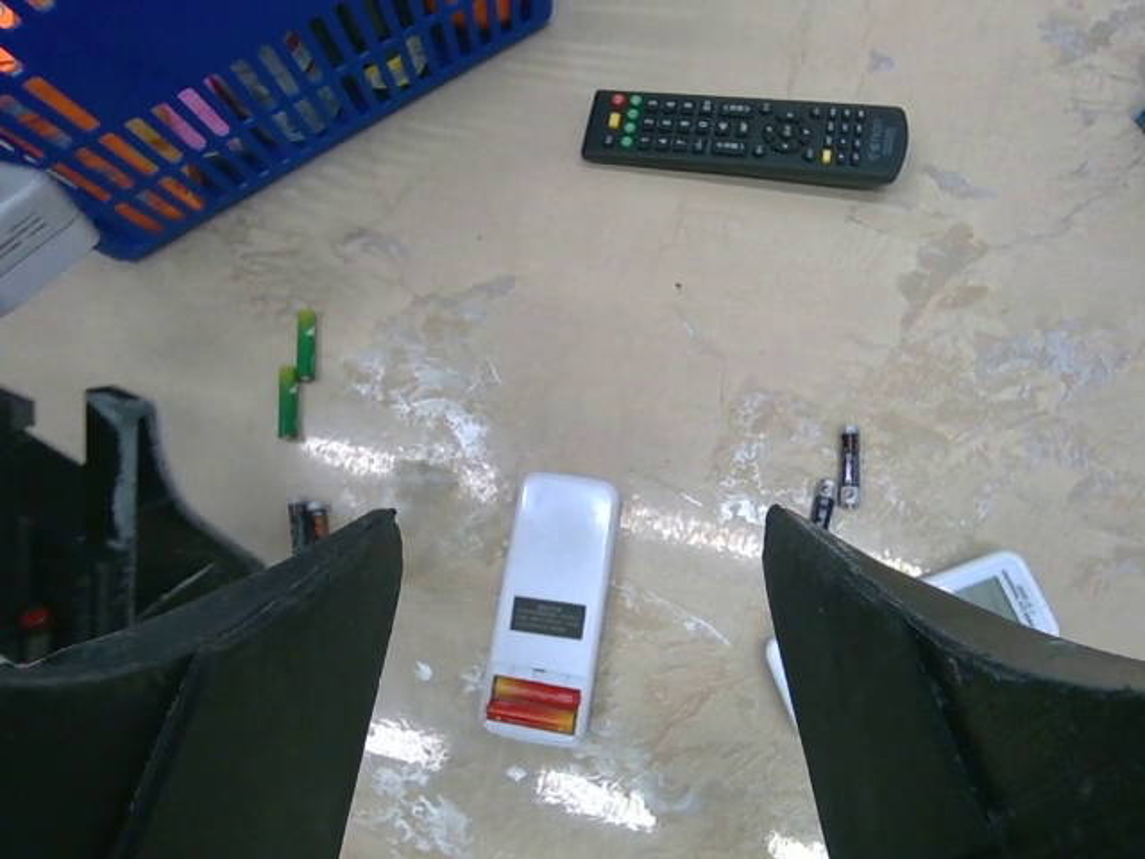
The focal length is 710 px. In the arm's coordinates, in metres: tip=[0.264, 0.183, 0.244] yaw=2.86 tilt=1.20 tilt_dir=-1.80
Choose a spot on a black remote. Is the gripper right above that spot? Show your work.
Black remote: at (841, 144)
Going straight down, the gripper lands at: (638, 611)
Error right in the picture ≈ 0.122 m
Error up in the picture ≈ 0.253 m
Picture right, in the arm's axes = (cos(yaw), sin(yaw)) = (cos(2.86), sin(2.86)) = (-0.961, 0.278)
Picture up, in the arm's axes = (-sin(yaw), cos(yaw)) = (-0.278, -0.961)
Move = error right * picture right + error up * picture up = 0.122 * (-0.961, 0.278) + 0.253 * (-0.278, -0.961) = (-0.188, -0.209) m
Goal = tip + move = (0.264, 0.183) + (-0.188, -0.209) = (0.076, -0.026) m
Distance to move = sqrt((-0.188)^2 + (-0.209)^2) = 0.281 m
Lined up (within 0.02 m)? 0.281 >= 0.02, so no
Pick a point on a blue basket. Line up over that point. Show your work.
Blue basket: at (165, 108)
Going straight down, the gripper lands at: (638, 611)
Error right in the picture ≈ -0.243 m
Error up in the picture ≈ 0.254 m
Picture right, in the arm's axes = (cos(yaw), sin(yaw)) = (cos(2.86), sin(2.86)) = (-0.961, 0.278)
Picture up, in the arm's axes = (-sin(yaw), cos(yaw)) = (-0.278, -0.961)
Move = error right * picture right + error up * picture up = -0.243 * (-0.961, 0.278) + 0.254 * (-0.278, -0.961) = (0.163, -0.312) m
Goal = tip + move = (0.264, 0.183) + (0.163, -0.312) = (0.427, -0.129) m
Distance to move = sqrt(0.163^2 + (-0.312)^2) = 0.352 m
Lined up before moving (within 0.02 m)? 0.352 >= 0.02, so no
